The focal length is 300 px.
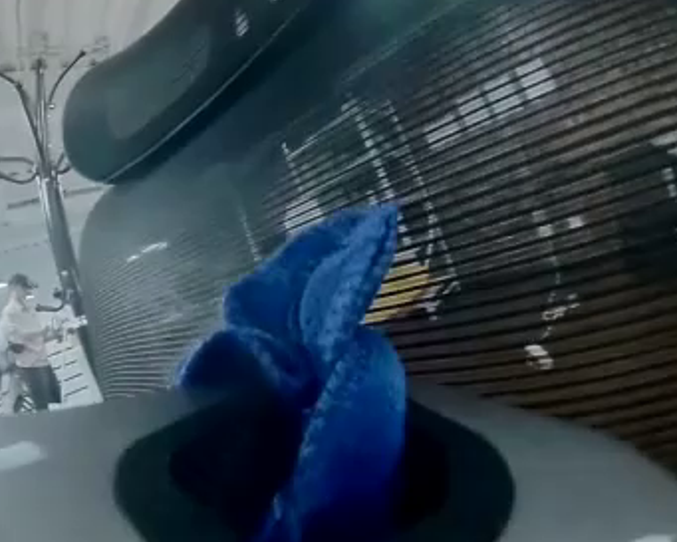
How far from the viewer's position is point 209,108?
0.561 feet

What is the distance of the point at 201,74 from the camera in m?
0.164

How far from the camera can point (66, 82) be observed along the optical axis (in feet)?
4.944

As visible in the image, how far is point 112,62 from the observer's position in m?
0.195

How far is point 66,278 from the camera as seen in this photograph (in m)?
0.566

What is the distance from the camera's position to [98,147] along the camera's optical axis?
0.681 feet

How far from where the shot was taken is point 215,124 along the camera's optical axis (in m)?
0.181

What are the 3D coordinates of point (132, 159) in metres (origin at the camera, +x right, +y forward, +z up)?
(-0.172, 0.205, 0.088)

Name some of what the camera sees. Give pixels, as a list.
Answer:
- blue cloth [318,356]

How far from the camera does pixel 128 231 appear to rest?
0.804 feet

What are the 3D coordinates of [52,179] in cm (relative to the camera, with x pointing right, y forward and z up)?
(-72.0, 54.7, 20.3)
